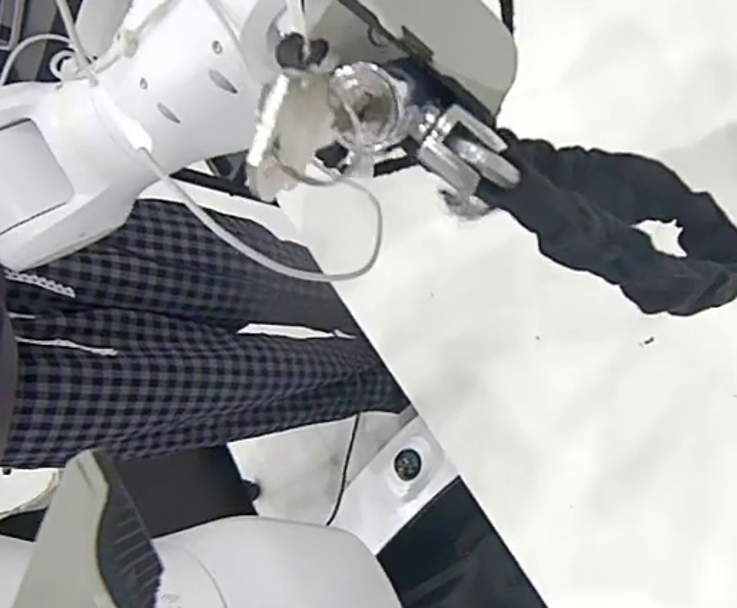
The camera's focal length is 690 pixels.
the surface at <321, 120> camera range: 6.6 inches.
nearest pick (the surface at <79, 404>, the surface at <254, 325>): The surface at <79, 404>.
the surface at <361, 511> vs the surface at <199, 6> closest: The surface at <199, 6>.
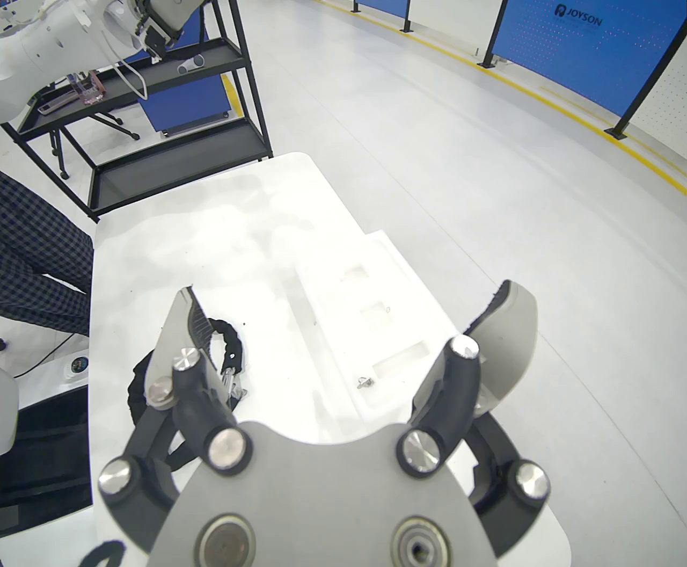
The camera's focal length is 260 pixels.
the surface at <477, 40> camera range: 100.1 inches.
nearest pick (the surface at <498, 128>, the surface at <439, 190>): The surface at <439, 190>.
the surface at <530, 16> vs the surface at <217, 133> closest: The surface at <217, 133>.
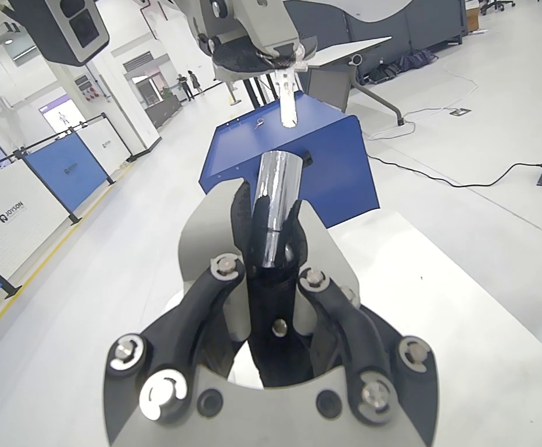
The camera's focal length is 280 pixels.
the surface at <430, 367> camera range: 2.7 inches.
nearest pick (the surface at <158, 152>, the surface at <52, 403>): The surface at <52, 403>.
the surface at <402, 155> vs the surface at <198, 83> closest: The surface at <402, 155>.
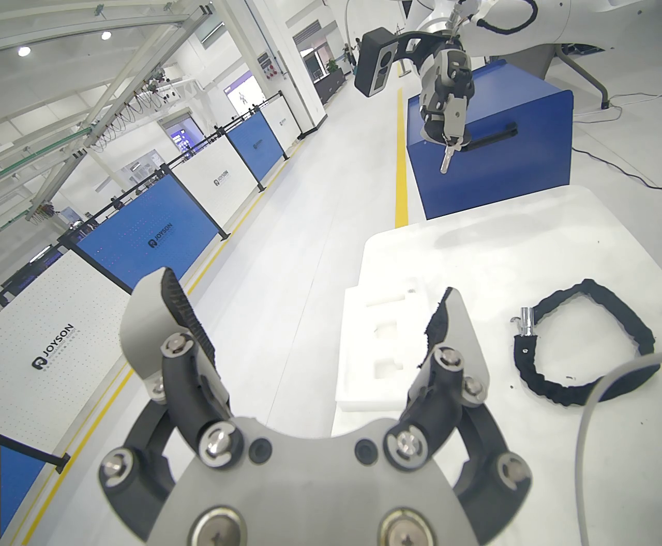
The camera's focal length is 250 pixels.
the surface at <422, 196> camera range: 32.0 inches.
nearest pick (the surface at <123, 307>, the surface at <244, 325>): The surface at <244, 325>.
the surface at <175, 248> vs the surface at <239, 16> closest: The surface at <175, 248>.
